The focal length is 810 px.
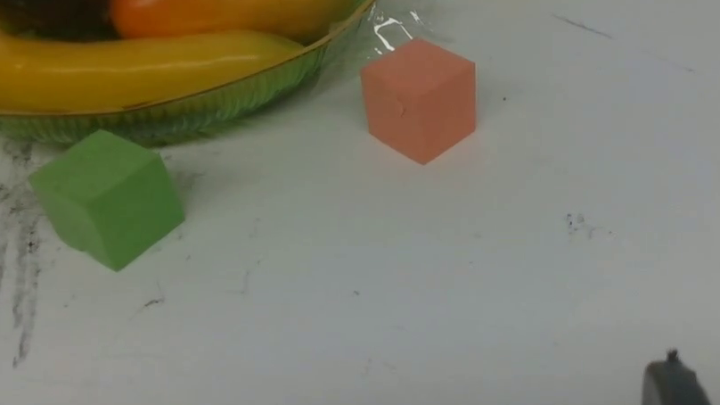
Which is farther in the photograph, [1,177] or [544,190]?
[1,177]

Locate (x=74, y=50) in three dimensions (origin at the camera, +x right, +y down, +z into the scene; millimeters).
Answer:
(-122, -65, 366)

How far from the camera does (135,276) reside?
32.1cm

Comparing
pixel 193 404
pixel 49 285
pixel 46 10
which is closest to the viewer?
pixel 193 404

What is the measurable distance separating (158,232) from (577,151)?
0.177 metres

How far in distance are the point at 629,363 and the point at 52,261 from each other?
0.224 meters

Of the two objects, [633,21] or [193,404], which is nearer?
[193,404]

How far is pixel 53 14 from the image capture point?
0.373m

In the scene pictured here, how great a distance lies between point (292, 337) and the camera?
0.288 meters

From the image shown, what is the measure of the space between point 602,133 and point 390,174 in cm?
9.5

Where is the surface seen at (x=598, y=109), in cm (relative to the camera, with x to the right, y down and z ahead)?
(10.8, -4.3, 36.1)

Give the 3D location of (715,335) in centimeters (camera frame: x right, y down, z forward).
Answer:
(11.9, 4.5, 26.1)

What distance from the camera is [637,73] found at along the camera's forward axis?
377 mm

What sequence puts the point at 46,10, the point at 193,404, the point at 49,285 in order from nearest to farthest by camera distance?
1. the point at 193,404
2. the point at 49,285
3. the point at 46,10

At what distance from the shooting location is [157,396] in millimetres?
278

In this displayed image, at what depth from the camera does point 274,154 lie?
14.43 inches

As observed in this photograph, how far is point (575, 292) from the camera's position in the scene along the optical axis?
0.929ft

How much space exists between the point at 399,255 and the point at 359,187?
44 mm

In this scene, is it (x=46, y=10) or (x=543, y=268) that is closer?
(x=543, y=268)

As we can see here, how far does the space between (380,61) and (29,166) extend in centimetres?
16.5

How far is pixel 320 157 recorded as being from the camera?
361 mm

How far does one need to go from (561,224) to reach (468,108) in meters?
0.072

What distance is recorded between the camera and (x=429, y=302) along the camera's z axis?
29.0 cm
